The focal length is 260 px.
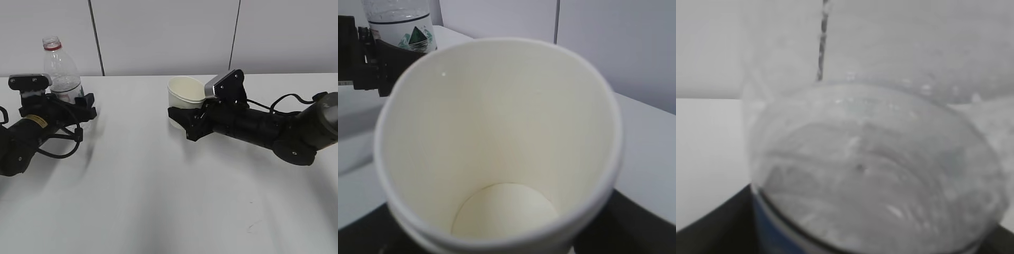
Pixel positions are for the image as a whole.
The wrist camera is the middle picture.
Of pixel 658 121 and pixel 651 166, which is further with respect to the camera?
pixel 658 121

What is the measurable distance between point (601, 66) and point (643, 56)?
6.6cm

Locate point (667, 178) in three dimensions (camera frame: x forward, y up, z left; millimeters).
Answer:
(239, -56, -146)

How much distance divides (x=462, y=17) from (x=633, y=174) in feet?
1.83

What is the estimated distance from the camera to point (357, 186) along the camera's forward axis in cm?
25.6

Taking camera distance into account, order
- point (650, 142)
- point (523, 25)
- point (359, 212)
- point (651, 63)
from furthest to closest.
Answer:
point (523, 25)
point (651, 63)
point (650, 142)
point (359, 212)

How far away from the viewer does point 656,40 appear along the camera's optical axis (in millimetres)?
331

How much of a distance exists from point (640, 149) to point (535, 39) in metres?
0.29

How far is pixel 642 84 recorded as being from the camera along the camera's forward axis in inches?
14.51

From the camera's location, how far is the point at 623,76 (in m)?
0.38

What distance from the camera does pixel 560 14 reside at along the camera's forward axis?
0.41 metres

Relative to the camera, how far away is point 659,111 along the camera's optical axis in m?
0.33

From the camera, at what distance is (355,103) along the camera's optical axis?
39.8 centimetres

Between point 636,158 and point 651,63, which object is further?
point 651,63

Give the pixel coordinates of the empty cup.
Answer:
[497,137]

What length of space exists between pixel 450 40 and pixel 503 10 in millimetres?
182

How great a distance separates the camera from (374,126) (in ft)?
1.12

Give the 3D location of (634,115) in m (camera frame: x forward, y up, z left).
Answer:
(0.325, 0.002, -0.157)

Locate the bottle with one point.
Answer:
(401,20)
